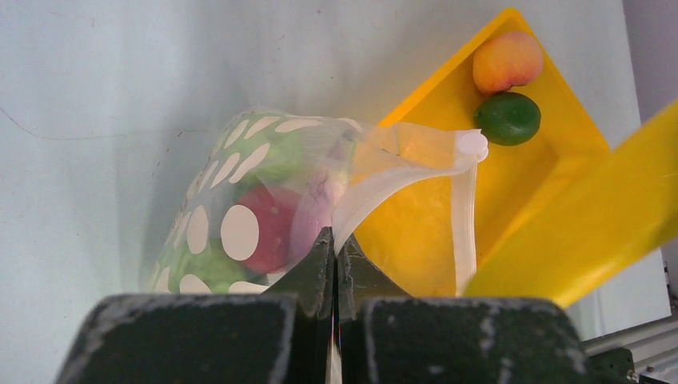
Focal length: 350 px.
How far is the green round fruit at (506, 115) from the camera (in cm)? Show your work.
Physical size ~ 7.0 cm
Endpoints: (490, 97), (527, 139)
Size in pixels = sqrt((527 - 490)**2 + (139 - 97)**2) = 56 px
Distance = focal length * physical size / size in pixels = 350 * 7.0 / 56 = 43.8 cm
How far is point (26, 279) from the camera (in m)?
0.283
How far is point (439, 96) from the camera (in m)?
0.447
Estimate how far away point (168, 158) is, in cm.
33.0
